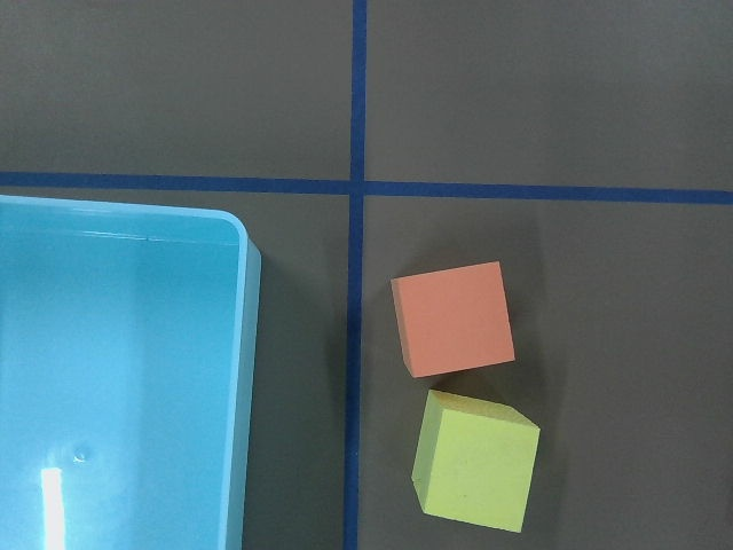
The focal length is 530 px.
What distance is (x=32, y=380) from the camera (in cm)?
36.9

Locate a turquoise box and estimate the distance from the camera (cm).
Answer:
[116, 379], 37.0 cm

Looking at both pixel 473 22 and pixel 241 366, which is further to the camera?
pixel 473 22

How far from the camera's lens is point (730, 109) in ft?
1.260

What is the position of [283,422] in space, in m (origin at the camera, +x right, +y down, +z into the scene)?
(-0.059, 0.103, 0.376)

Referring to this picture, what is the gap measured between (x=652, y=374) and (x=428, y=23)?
11.74 inches

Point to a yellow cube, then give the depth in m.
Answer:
(475, 462), 0.321 m

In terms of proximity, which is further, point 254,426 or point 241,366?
point 254,426

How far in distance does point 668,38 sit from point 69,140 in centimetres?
43.4

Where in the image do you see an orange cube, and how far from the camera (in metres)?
(455, 317), 0.320 metres

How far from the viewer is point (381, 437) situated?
37.8cm

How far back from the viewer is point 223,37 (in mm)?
374

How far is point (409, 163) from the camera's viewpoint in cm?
37.8

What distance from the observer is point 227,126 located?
374 millimetres

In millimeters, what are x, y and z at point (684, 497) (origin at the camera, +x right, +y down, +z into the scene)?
(231, 160, 384)

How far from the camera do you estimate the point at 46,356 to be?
1.211 feet

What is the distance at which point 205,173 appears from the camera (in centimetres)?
37.4

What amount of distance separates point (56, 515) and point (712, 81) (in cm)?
56.0

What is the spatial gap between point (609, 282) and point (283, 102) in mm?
266
